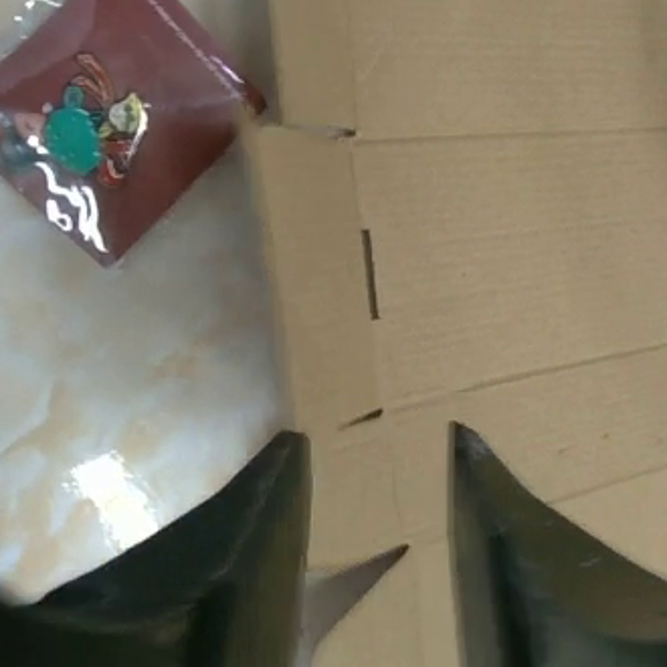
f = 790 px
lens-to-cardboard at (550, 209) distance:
0.300 m.
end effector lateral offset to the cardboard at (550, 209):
0.066 m right.
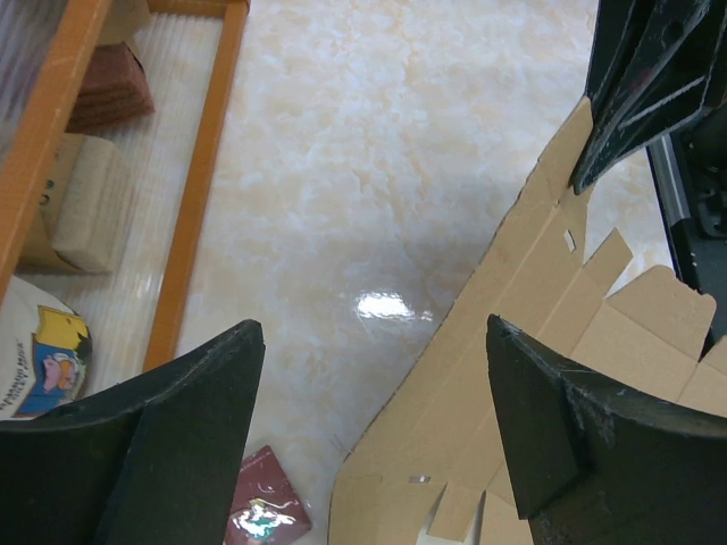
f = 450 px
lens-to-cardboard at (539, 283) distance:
0.270 m.
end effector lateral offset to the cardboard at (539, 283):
0.102 m right.
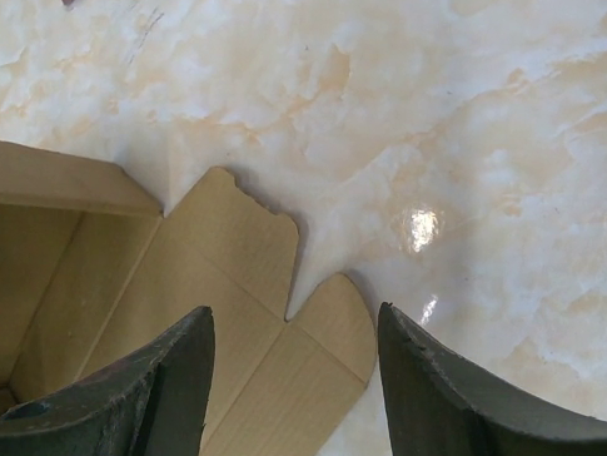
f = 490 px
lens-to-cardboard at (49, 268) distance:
0.298 m.
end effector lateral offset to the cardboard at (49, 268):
0.155 m left.
